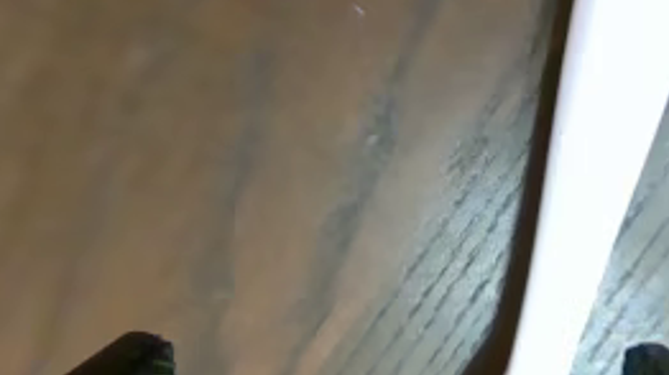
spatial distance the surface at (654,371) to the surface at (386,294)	90 millimeters
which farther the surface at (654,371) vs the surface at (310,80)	the surface at (310,80)
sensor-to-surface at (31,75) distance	159 millimeters
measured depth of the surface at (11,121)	163 millimeters
